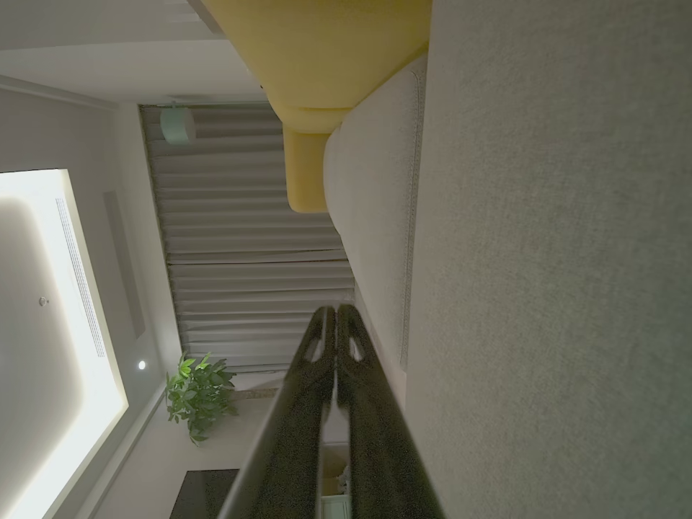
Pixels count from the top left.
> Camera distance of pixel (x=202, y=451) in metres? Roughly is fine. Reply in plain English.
The depth is 3.0 m.
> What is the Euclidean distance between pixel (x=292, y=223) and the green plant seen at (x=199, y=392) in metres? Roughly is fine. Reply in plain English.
About 1.9 m.
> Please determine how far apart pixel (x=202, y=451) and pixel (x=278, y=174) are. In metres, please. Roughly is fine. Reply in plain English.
I get 2.7 m.
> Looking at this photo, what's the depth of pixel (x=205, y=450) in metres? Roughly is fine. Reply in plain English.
3.0 m from the camera.
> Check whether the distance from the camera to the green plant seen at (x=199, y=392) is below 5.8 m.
yes
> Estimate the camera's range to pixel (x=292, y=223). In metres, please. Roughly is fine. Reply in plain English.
That's 3.7 m.
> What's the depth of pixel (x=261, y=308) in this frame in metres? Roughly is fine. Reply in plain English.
Estimated at 4.0 m.
